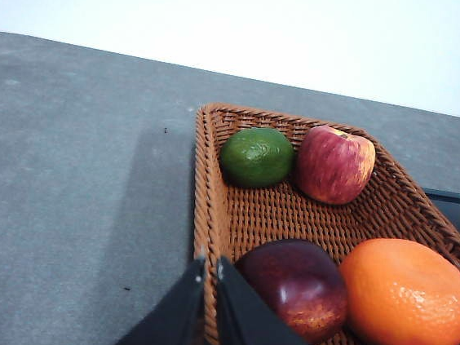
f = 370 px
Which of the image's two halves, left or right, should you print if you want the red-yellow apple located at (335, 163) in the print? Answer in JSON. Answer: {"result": "right"}
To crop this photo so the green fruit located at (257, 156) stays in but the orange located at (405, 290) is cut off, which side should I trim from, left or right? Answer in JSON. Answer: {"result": "right"}
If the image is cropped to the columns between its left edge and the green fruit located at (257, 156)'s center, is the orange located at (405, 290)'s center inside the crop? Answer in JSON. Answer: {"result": "no"}
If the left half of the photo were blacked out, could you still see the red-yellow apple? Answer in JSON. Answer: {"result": "yes"}
